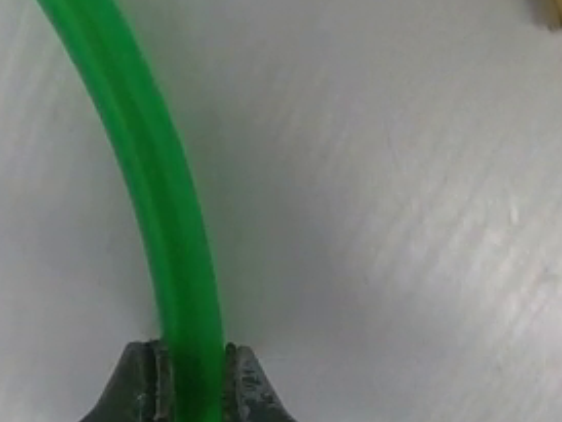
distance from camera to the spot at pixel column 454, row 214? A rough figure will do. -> 15 cm
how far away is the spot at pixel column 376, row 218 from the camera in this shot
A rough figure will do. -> 15 cm
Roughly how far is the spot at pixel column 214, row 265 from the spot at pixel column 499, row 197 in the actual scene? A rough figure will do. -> 5 cm
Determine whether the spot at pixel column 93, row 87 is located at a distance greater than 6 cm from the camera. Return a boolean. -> True
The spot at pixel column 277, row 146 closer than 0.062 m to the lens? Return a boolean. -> False
